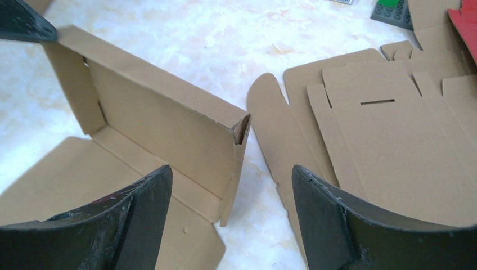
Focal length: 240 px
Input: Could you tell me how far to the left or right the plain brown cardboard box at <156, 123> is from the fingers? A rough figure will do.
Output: Something like 8 cm left.
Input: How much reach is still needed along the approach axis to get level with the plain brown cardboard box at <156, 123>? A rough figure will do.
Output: Estimated 9 cm.
